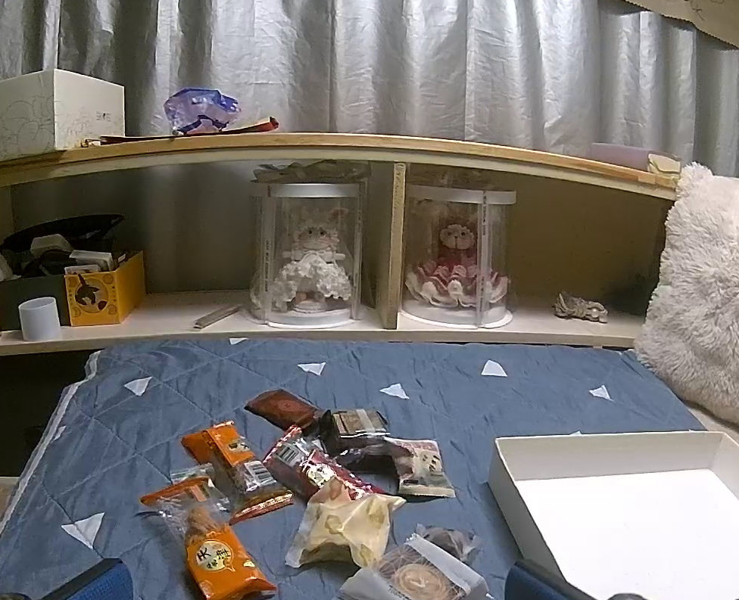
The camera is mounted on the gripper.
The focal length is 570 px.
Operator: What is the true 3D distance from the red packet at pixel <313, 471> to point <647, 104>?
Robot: 1.104 m.
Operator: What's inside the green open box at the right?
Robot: The box is white, and it looks empty.
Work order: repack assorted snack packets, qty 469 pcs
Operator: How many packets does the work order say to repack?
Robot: 469 pcs
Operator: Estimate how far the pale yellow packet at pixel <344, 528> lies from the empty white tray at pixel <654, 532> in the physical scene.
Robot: 0.319 m.
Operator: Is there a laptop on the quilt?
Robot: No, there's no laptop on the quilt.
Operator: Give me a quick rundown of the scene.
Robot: A bed or similar surface with a blue quilted cover holds a loose pile of wrapped snacks next to an open box. Behind it is a wooden shelf unit with two dolls in clear cylindrical cases and assorted small items. Silvery curtains hang at the back, and a fluffy pillow leans on the right.
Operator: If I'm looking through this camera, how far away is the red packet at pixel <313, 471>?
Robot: 0.486 m.
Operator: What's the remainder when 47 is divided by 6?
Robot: 5
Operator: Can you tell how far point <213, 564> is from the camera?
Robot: 0.363 m.
